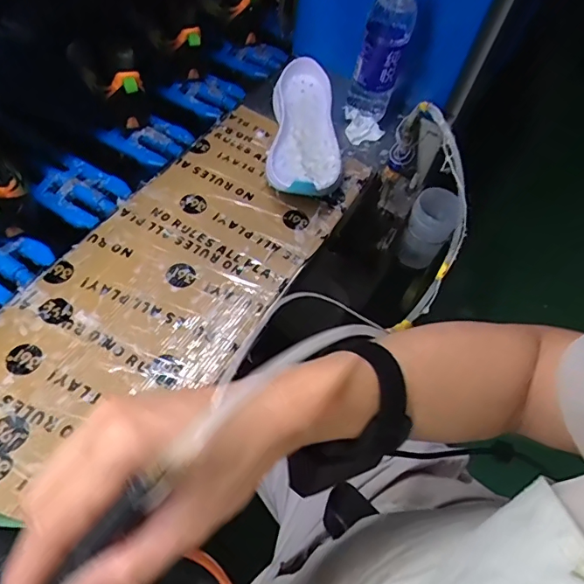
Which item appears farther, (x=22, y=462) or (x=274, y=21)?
(x=274, y=21)

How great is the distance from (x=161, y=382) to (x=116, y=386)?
0.143 ft

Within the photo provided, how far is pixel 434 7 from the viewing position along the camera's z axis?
0.658 metres

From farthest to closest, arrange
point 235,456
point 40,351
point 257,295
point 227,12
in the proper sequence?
1. point 227,12
2. point 257,295
3. point 40,351
4. point 235,456

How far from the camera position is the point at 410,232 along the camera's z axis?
0.807 m

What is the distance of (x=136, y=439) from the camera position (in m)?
0.210

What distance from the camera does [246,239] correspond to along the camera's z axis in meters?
0.623

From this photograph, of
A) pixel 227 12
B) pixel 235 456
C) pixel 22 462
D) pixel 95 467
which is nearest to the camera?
pixel 95 467

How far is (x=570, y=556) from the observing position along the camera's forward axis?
21.6 cm

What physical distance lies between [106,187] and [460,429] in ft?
1.888

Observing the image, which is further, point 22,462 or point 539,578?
point 22,462

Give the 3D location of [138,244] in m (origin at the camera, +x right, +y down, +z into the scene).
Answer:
(-0.186, -0.058, 0.592)

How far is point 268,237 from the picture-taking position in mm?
628

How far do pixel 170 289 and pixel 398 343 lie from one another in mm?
310

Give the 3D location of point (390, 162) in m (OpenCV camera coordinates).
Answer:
(0.146, -0.192, 0.723)

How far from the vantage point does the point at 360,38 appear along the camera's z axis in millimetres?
721

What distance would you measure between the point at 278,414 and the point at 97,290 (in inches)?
14.74

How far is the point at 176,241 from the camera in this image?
0.603 meters

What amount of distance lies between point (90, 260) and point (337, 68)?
1.653 ft

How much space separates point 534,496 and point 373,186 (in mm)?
540

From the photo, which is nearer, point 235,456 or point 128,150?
point 235,456

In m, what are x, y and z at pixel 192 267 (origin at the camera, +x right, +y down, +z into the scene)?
(-0.119, -0.029, 0.585)

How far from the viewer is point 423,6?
663mm
